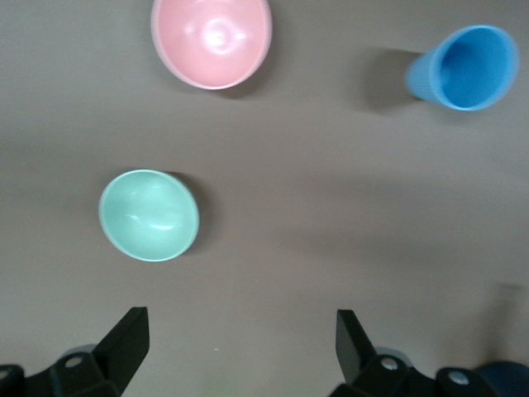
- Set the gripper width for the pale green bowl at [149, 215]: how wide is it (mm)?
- That'd be about 136 millimetres.
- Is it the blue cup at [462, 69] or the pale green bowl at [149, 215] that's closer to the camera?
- The blue cup, it seems.
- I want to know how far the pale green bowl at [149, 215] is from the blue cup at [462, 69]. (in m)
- Looks like 0.473 metres.
